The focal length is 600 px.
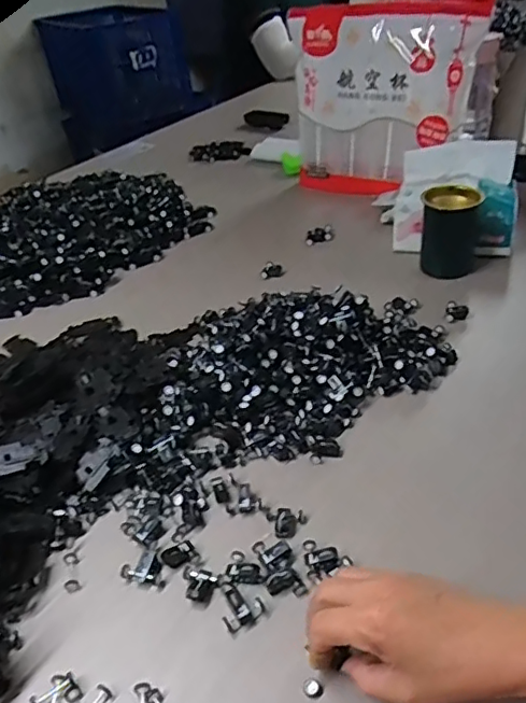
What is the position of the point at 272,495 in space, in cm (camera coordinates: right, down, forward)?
(0.8, 12.7, 52.1)

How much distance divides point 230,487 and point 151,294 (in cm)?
40.2

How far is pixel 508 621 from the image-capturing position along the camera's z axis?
12.77 inches

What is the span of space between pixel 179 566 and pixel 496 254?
0.60 meters

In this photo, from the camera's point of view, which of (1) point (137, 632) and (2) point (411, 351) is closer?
(1) point (137, 632)

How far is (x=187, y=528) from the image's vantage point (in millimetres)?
496

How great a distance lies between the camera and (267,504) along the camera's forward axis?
0.51 metres

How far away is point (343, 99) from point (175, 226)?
1.124 feet

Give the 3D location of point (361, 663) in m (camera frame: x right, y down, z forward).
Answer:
(0.063, 0.198, 0.366)

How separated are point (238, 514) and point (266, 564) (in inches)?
2.46

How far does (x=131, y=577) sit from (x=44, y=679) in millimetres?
90

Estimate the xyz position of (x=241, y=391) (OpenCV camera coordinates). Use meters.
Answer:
(-0.022, 0.040, 0.603)

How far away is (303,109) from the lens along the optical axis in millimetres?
1052

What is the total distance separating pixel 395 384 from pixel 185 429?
221mm

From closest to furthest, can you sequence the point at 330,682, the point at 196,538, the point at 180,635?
1. the point at 330,682
2. the point at 180,635
3. the point at 196,538

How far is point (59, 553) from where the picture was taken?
0.49 meters

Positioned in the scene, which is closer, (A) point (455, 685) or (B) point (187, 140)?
(A) point (455, 685)

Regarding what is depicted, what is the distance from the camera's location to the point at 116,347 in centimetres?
67.3

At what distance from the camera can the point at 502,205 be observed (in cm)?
79.1

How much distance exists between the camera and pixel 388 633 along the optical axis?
1.088 ft

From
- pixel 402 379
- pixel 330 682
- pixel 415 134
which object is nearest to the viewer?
pixel 330 682

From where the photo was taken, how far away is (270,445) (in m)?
0.57

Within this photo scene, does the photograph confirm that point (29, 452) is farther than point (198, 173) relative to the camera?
No
